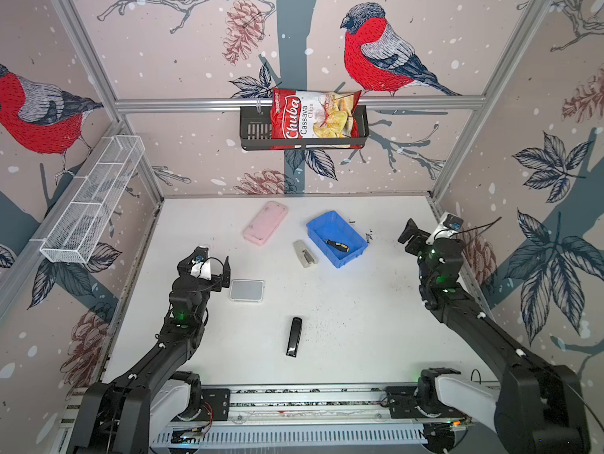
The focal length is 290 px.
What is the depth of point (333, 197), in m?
1.258
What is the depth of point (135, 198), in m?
1.126
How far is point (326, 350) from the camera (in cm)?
84.1
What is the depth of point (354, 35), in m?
0.827
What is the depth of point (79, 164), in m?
0.814
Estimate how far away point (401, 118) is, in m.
1.019
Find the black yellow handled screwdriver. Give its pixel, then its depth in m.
(343, 247), 1.037 m
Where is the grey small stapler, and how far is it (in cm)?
(306, 258), 100.2 cm
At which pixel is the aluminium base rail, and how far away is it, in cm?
(365, 404), 75.8 cm
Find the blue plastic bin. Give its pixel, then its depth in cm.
(331, 226), 112.3 cm
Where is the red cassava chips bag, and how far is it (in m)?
(297, 114), 0.890 m
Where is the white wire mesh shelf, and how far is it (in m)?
(78, 230), 0.725 m
